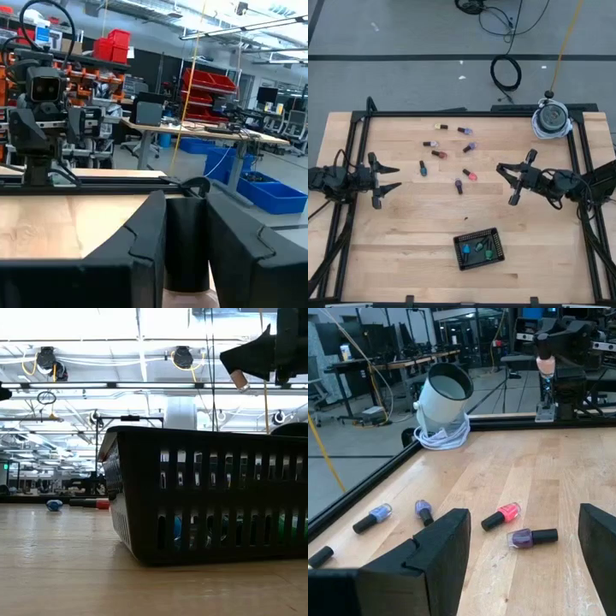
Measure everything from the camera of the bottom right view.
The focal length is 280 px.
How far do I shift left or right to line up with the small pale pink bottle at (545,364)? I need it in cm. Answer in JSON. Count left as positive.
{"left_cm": -5.9}
